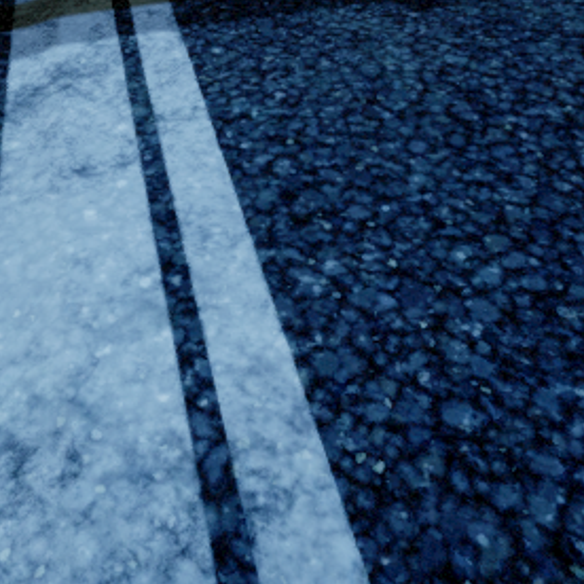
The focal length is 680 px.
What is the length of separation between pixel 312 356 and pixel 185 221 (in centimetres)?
55

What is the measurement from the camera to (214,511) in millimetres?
1336

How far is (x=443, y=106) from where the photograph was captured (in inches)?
88.6

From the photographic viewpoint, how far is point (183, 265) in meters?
1.74

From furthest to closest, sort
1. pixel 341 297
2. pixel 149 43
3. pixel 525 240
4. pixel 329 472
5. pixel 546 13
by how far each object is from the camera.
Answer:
pixel 546 13 > pixel 149 43 > pixel 525 240 > pixel 341 297 > pixel 329 472

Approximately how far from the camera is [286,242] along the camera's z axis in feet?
5.93

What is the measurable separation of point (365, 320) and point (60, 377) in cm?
71

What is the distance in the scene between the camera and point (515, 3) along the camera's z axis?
2.77 meters

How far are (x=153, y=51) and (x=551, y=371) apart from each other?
70.6 inches

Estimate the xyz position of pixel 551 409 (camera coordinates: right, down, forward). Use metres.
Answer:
(0.51, 0.22, 1.51)

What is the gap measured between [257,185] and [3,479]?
1021 mm

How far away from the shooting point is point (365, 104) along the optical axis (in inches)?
88.7

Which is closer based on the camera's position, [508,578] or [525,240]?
[508,578]

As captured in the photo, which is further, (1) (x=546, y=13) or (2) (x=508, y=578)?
(1) (x=546, y=13)

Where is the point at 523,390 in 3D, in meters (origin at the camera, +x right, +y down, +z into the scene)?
(0.47, 0.19, 1.54)

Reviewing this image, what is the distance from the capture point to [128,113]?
2205mm

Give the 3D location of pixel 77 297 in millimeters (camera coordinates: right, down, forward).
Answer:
(-540, 8, 1660)

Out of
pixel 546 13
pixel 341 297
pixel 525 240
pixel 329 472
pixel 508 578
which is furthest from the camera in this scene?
pixel 546 13

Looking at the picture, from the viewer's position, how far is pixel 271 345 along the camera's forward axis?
5.21 feet

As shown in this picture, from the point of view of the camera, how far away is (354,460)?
1.42 m

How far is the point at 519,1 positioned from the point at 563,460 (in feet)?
6.81

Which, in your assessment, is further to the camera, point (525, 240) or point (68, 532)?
point (525, 240)

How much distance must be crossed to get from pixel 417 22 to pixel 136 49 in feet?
3.72
